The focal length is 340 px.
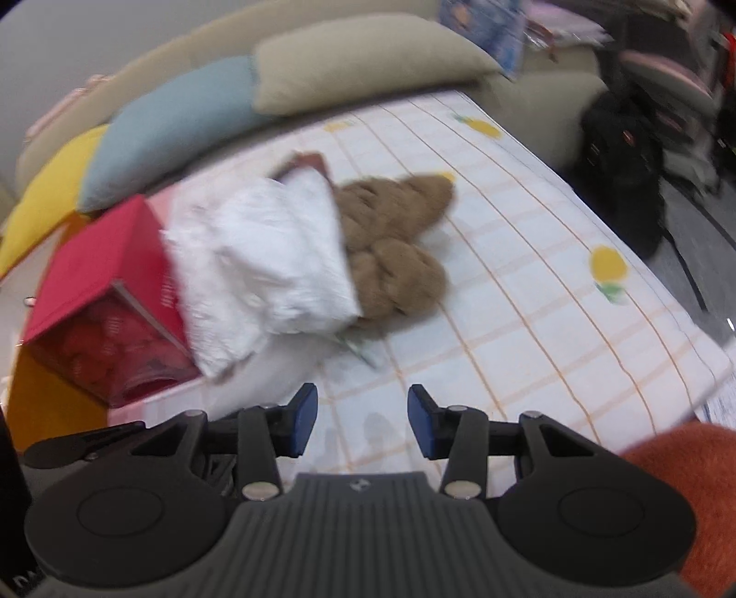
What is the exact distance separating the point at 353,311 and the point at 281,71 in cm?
50.7

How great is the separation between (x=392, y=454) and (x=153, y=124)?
2.173 feet

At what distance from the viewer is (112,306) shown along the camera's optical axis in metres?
0.186

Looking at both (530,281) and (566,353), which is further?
(530,281)

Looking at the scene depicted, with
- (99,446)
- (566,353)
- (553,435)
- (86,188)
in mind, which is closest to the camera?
(553,435)

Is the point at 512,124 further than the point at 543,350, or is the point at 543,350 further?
the point at 512,124

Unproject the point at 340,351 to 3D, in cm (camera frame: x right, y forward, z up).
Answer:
(-1.5, 24.7, -2.9)

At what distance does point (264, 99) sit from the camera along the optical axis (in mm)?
476

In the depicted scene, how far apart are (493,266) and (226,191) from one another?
35.3 centimetres

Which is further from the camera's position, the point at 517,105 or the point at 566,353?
the point at 517,105

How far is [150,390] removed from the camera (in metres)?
0.254

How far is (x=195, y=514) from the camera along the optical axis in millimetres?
44

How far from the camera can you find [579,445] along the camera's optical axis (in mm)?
67

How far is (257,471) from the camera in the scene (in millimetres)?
63

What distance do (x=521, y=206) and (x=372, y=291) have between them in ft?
0.621

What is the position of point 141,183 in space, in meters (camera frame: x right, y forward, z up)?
(-0.409, 0.514, 0.236)

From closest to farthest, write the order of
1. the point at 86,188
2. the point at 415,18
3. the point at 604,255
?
the point at 604,255
the point at 86,188
the point at 415,18

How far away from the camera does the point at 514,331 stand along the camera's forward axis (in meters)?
0.226

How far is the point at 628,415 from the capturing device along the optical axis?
0.169 metres

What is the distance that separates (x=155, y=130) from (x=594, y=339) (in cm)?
69.4

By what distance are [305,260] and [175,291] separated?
0.420 feet

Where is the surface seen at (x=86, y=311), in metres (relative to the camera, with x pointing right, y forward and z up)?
(-0.187, 0.179, 0.000)

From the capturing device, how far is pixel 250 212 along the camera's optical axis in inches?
8.39
